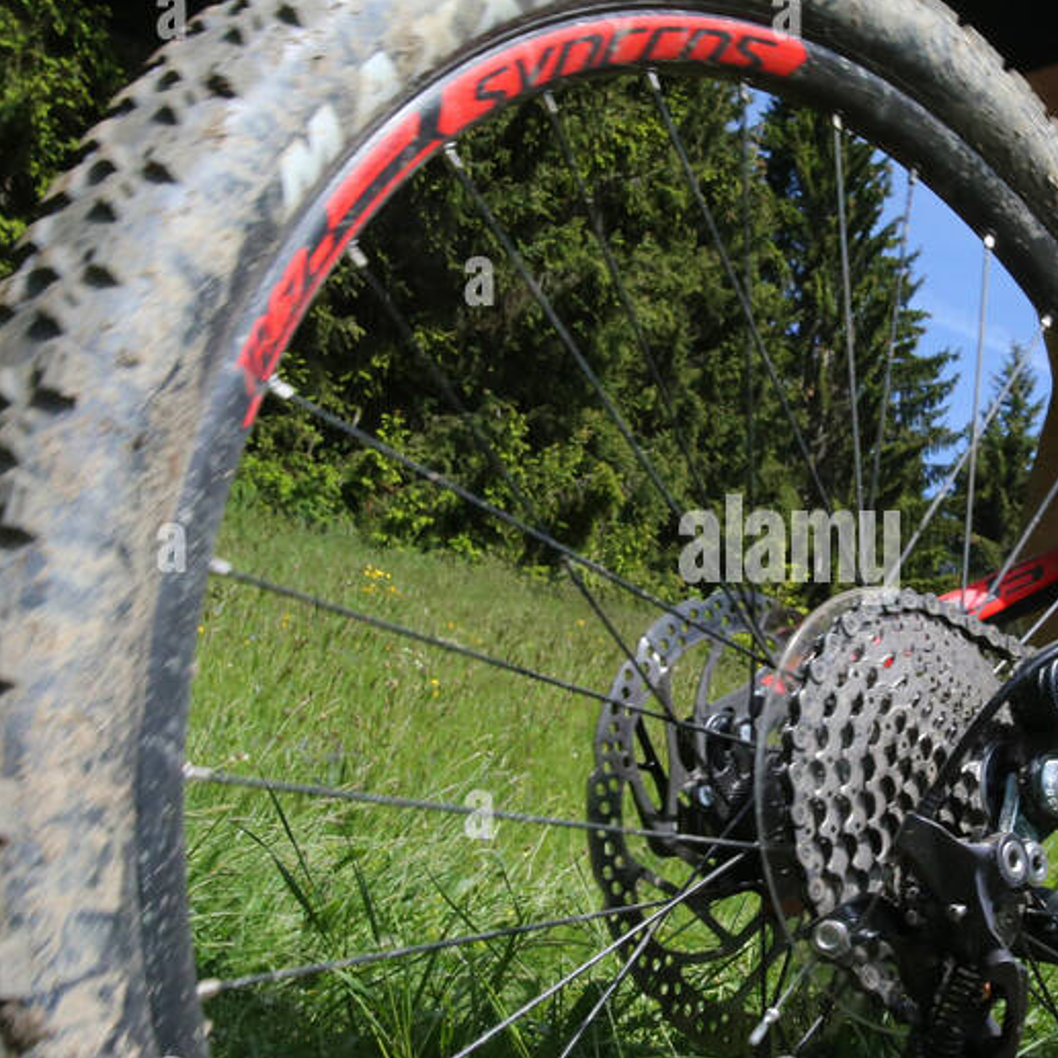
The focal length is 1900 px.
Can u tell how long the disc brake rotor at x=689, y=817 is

20.7 centimetres

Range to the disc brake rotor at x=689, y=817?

85.3 centimetres

